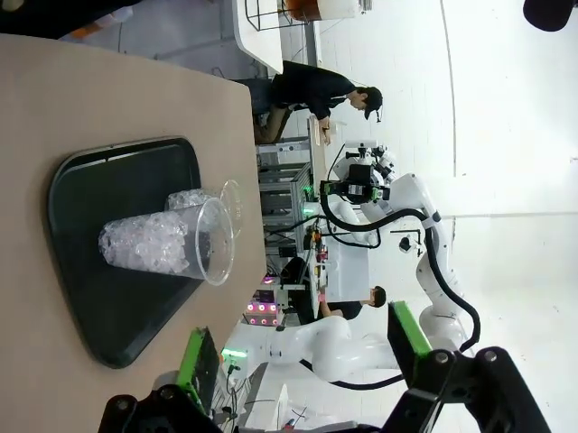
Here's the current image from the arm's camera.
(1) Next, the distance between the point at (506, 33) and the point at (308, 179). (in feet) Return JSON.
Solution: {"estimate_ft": 9.3}
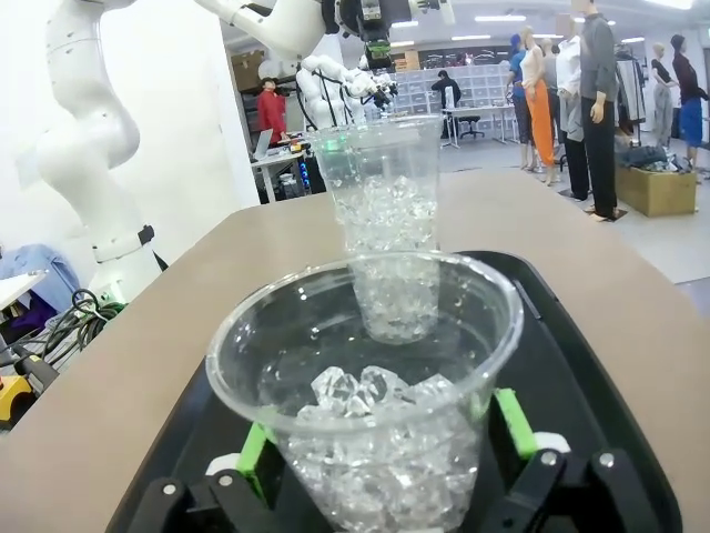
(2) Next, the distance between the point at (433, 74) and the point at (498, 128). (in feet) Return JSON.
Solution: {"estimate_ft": 3.9}
